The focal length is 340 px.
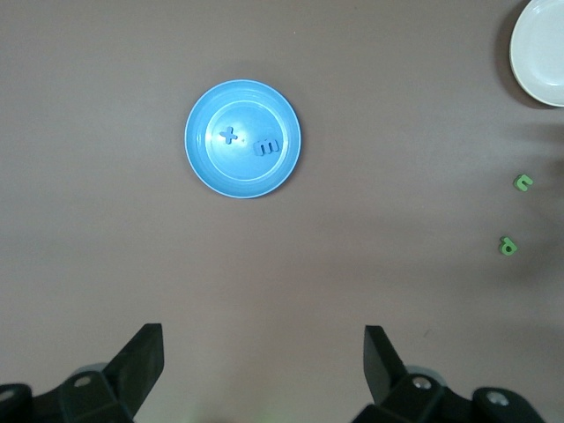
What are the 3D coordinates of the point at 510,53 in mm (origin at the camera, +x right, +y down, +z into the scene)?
(380, -273, 570)

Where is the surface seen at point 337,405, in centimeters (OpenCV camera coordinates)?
(10.6, 38.0, 67.6)

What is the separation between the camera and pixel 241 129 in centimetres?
59.8

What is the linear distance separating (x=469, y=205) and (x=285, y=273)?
0.357 meters

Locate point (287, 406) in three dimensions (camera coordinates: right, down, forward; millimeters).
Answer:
(6, 382, 677)

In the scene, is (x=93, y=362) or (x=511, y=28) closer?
(x=511, y=28)

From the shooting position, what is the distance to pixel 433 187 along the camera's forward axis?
614 mm

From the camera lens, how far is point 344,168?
0.611 meters

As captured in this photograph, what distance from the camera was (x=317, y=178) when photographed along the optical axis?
24.17 inches

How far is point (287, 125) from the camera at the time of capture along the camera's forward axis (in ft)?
1.936

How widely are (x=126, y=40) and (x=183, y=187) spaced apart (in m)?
0.269

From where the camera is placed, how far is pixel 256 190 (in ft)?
1.962

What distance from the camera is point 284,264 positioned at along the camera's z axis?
25.07 inches

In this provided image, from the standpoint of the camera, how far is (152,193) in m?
0.621

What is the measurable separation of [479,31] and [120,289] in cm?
79.4

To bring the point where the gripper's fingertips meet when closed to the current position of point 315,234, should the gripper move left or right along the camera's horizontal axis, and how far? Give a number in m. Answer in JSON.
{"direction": "right", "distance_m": 0.067}

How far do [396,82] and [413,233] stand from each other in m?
0.271

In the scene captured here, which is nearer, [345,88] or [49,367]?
[345,88]

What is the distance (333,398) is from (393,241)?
335mm

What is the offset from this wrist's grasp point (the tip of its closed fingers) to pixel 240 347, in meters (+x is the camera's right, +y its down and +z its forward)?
(-0.076, 0.194, 0.496)

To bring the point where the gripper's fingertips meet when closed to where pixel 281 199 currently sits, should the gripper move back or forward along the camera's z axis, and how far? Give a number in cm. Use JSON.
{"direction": "forward", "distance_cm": 45.6}

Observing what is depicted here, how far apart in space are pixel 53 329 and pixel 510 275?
88.2 centimetres

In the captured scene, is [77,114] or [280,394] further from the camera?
[280,394]

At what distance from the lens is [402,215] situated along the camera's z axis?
2.040 feet

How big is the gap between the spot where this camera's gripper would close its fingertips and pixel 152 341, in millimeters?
52
